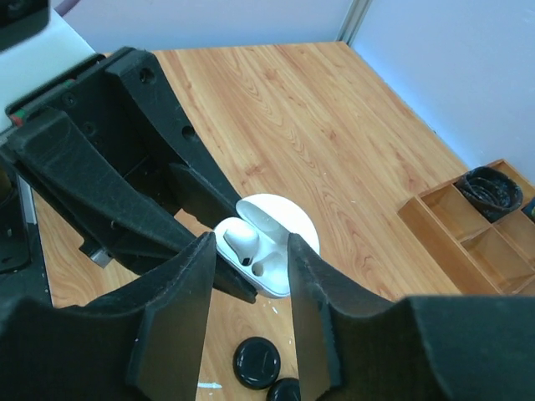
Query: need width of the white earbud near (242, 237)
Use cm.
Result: 1.4 centimeters.
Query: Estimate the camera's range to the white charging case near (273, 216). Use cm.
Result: 14.7 centimeters.
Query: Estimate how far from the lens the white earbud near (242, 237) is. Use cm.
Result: 15.3 centimeters.
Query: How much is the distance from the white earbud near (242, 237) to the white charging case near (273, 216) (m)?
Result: 0.019 meters.
